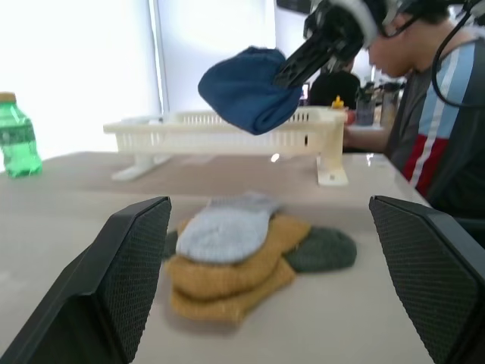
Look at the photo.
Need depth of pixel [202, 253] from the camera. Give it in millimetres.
It's 237 millimetres away.

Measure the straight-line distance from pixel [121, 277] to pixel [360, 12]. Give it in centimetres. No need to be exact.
Approximately 29 centimetres.

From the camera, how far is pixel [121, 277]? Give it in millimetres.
That's 64 millimetres.

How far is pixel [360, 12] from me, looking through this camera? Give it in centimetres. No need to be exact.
Looks like 26 centimetres.

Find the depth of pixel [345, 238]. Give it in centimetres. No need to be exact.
It's about 28 centimetres away.

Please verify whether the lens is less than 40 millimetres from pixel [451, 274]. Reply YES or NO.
NO

